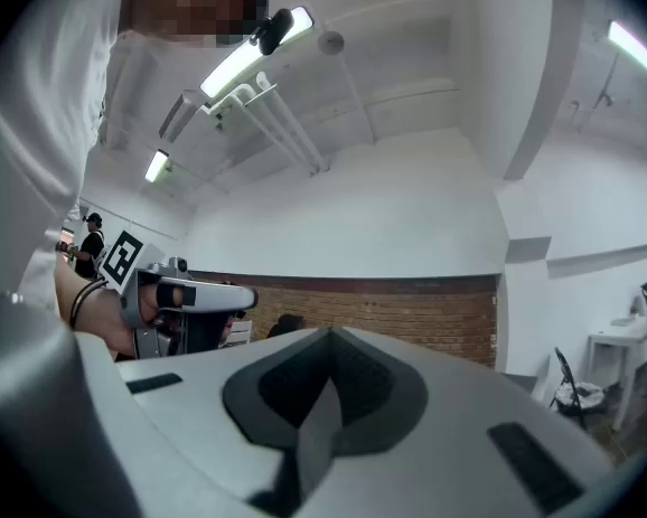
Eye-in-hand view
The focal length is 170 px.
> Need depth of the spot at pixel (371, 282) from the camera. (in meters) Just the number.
1.55
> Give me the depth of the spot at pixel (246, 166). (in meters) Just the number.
2.39
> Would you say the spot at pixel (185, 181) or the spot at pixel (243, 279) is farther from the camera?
spot at pixel (185, 181)
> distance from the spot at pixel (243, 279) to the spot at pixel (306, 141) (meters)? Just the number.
2.02
